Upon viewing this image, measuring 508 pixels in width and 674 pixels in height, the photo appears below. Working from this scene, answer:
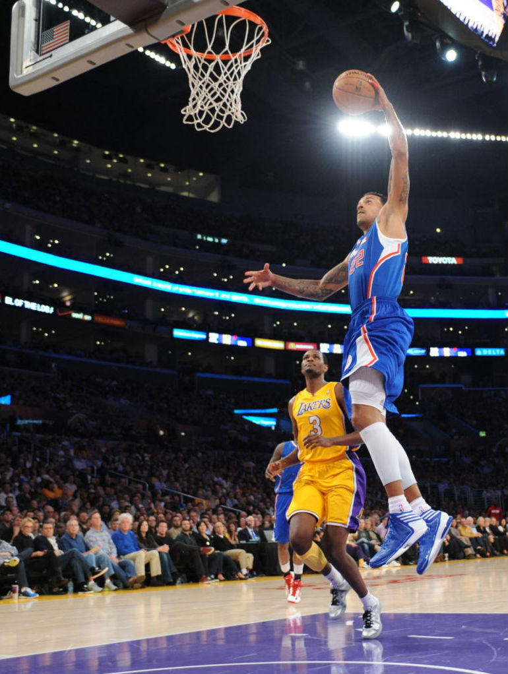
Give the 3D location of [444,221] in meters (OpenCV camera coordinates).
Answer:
(13.04, -7.86, 51.81)

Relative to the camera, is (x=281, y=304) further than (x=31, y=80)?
Yes

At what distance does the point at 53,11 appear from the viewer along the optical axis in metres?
6.43

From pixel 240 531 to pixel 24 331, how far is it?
2332 centimetres

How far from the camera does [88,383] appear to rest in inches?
1319

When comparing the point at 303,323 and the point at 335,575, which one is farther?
the point at 303,323

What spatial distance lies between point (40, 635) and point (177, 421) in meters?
27.5

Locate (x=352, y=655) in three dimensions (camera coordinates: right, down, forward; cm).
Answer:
(58, 187, 446)

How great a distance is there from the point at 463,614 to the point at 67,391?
85.5 feet

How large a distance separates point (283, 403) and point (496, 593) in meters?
31.7

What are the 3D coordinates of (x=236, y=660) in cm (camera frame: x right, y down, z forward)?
(-10, 187, 438)

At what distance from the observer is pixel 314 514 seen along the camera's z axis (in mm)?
5875

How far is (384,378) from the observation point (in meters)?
4.64

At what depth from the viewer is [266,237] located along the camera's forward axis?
43969mm

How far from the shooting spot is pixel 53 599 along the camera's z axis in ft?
33.1

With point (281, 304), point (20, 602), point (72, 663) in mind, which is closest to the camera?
point (72, 663)

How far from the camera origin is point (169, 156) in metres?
44.3

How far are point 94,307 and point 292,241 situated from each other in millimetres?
12938

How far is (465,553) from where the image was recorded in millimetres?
19844

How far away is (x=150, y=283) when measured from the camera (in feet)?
123

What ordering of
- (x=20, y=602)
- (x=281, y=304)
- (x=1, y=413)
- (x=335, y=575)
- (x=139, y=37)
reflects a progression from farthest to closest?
(x=281, y=304) > (x=1, y=413) > (x=20, y=602) > (x=335, y=575) > (x=139, y=37)

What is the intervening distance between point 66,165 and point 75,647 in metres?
38.8

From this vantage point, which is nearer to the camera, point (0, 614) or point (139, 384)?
point (0, 614)
